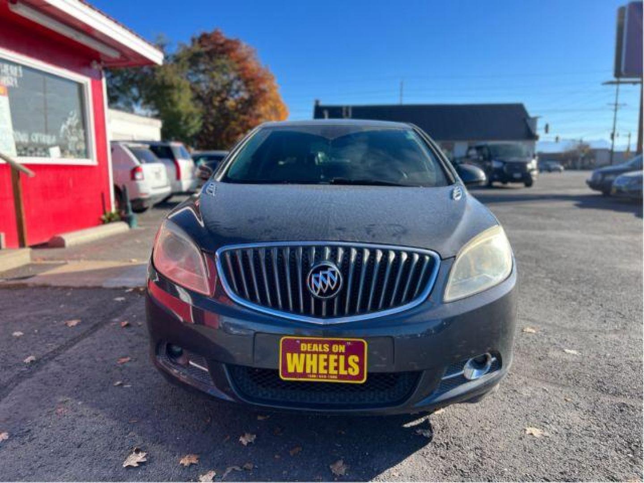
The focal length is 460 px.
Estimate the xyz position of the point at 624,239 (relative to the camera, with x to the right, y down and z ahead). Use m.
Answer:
(5.13, -0.03, 7.78)

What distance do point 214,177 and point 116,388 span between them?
1.45 metres

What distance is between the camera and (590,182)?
15.9 meters

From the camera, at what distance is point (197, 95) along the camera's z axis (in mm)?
33969

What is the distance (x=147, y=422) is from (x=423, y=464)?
139cm

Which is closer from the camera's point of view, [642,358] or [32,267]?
[642,358]

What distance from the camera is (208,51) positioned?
117ft

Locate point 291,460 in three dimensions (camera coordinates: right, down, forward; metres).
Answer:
(-0.14, 1.00, 2.09)

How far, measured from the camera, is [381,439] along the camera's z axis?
2.25 m

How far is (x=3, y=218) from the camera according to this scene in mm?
6031

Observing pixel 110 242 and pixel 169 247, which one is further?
pixel 110 242

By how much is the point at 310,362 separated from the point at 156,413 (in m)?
1.09

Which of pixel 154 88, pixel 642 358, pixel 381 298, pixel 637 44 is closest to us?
pixel 381 298

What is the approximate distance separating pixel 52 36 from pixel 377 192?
661cm

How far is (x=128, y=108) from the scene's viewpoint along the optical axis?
28391 mm

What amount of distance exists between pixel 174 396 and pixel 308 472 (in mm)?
983

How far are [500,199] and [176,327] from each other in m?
14.3

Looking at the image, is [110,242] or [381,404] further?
[110,242]

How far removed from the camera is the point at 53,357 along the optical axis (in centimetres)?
314

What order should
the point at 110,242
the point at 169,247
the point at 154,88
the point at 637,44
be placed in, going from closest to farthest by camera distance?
1. the point at 169,247
2. the point at 110,242
3. the point at 637,44
4. the point at 154,88

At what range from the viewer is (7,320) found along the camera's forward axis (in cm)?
379

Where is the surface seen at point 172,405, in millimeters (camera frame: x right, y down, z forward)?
(-820, 899, 2520)

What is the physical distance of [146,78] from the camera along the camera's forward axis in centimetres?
2733
